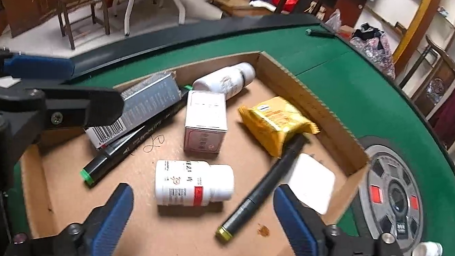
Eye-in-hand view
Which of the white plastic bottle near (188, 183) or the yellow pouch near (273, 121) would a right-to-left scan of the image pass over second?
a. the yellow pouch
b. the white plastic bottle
b
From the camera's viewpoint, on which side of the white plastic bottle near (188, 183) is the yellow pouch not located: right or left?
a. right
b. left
b
